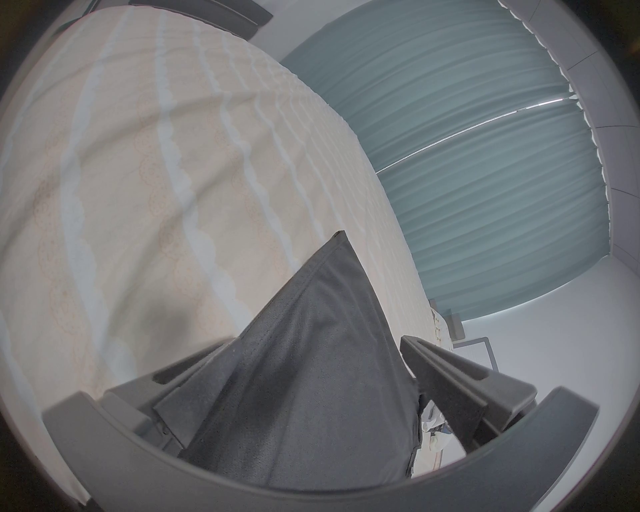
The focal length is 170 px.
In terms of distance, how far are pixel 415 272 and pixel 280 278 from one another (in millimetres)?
1136

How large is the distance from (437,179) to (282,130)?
4.664ft

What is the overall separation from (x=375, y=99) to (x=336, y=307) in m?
1.690

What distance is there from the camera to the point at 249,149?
15.8 cm

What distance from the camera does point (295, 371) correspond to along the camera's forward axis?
12.2cm

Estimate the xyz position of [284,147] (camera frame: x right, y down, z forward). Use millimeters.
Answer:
(-48, -150, 215)

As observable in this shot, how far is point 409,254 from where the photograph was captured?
1.084m

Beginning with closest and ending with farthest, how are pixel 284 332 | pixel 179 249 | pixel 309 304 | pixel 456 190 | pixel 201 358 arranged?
pixel 201 358, pixel 179 249, pixel 284 332, pixel 309 304, pixel 456 190

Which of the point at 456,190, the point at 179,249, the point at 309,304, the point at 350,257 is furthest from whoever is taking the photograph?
the point at 456,190

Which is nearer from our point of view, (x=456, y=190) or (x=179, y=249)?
(x=179, y=249)

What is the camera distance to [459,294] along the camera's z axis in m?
1.380

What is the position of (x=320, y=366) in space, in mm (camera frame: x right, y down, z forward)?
(2, 103, 145)

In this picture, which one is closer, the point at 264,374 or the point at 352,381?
the point at 264,374

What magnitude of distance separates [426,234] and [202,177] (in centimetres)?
160.5

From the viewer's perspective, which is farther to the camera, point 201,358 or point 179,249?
point 179,249

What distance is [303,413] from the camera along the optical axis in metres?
0.110

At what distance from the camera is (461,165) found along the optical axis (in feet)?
3.339

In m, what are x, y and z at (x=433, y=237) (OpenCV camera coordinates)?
(0.984, -0.157, 1.327)

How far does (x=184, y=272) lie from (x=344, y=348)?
0.170 meters

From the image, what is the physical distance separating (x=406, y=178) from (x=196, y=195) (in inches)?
60.03

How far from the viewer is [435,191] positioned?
1.191 meters

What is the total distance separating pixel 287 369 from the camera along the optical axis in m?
0.117

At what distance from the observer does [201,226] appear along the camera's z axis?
10.2cm
